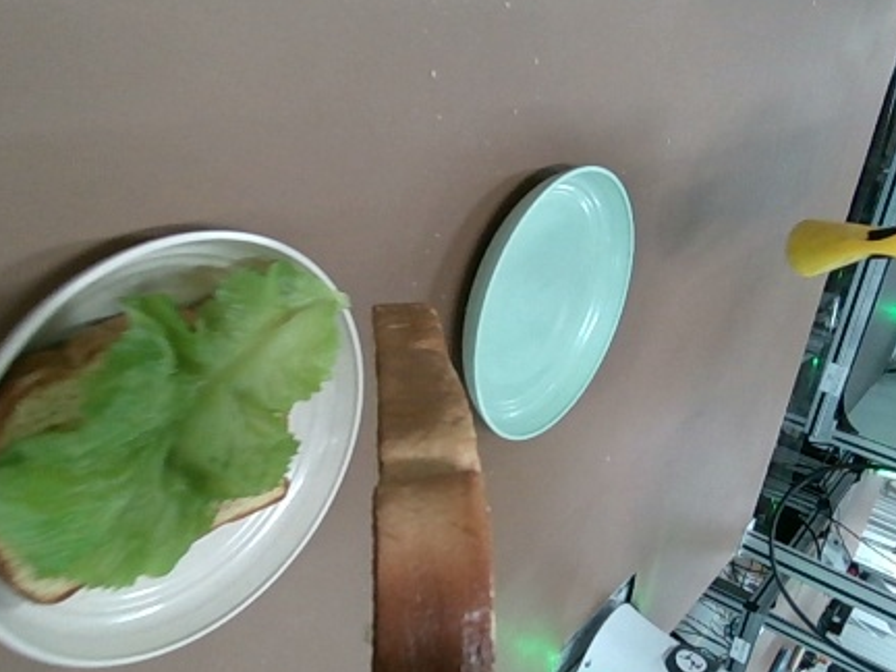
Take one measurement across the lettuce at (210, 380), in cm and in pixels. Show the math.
True size ≈ 16.1 cm
Opposite edges: (48, 578), (301, 270)
Size in pixels = √((301 - 48)² + (578 - 270)²) = 399 px
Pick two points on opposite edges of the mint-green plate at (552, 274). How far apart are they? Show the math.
True size ≈ 19.5 cm
Opposite edges: (502, 434), (591, 167)
Size in pixels = √((591 - 502)² + (434 - 167)²) = 281 px
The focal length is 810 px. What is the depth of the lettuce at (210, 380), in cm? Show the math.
Distance = focal length · true size / size in pixels = 810 · 16.1 / 399 = 32.7 cm
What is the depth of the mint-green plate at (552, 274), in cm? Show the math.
Distance = focal length · true size / size in pixels = 810 · 19.5 / 281 = 56.2 cm
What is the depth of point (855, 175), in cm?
128.2
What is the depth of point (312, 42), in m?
0.35
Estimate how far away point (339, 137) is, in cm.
38.4
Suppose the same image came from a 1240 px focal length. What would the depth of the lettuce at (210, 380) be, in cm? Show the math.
Distance = focal length · true size / size in pixels = 1240 · 16.1 / 399 = 50.0 cm
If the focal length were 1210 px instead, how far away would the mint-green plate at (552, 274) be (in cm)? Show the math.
Distance = focal length · true size / size in pixels = 1210 · 19.5 / 281 = 84.0 cm
